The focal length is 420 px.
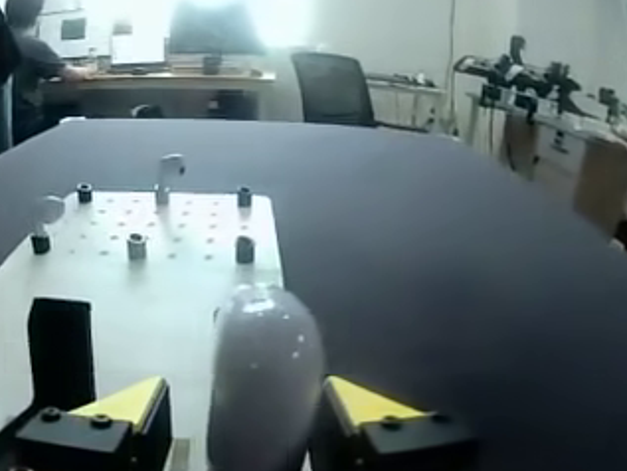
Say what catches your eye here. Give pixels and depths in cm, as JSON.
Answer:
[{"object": "earbud case", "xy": [264, 337], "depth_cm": 8.0}]

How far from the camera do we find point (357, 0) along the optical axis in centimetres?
250.5

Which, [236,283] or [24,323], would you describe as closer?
[24,323]

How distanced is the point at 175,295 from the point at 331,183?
227mm

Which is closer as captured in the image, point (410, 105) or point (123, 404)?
point (123, 404)

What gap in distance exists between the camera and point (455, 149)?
1.984ft

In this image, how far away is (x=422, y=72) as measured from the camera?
8.981ft

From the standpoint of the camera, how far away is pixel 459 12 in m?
2.59

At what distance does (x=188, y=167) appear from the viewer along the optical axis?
393 mm

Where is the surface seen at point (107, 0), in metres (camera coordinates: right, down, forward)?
(-1.387, -1.670, 2.333)

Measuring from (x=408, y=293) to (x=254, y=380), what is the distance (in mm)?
154

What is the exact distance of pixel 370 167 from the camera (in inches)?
17.51

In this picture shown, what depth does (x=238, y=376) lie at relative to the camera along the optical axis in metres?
0.08

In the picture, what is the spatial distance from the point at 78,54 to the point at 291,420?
8.945 feet

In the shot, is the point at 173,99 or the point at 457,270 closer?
the point at 457,270

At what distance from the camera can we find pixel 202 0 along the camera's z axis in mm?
2095

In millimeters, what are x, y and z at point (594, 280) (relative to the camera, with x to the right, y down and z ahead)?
(206, 33, 252)

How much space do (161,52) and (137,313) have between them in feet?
8.00
